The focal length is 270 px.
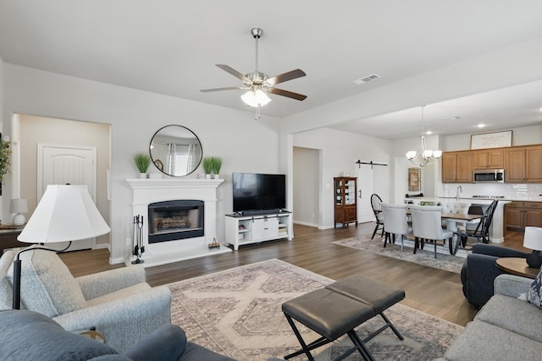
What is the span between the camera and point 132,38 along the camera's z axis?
3.06 meters

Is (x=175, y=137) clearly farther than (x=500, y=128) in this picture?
No

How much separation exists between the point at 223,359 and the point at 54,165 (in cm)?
575

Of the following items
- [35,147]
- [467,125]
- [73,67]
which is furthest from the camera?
[467,125]

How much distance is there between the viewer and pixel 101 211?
18.7 ft

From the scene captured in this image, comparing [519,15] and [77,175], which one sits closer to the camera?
[519,15]

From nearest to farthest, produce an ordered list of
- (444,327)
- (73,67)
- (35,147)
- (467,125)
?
(444,327)
(73,67)
(35,147)
(467,125)

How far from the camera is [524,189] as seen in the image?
24.5 feet

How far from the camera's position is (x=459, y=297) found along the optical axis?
10.2 ft

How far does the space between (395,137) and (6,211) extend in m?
10.1

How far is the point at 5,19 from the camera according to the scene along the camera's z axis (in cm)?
270

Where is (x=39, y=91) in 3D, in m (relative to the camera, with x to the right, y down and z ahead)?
(-3.41, -1.31, 3.94)

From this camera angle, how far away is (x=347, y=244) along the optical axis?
5.81 metres

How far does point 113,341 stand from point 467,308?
3.36m

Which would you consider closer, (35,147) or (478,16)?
(478,16)

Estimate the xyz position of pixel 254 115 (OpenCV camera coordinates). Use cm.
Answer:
(-39, -154, 624)

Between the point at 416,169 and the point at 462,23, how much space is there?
8.62 m

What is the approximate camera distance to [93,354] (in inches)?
25.4

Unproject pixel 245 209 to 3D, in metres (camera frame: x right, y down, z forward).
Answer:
(-0.56, 0.63, 5.75)

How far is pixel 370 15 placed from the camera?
103 inches

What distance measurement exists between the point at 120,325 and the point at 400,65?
422 centimetres

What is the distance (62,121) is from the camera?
533 cm

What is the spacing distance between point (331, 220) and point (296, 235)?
1.62m
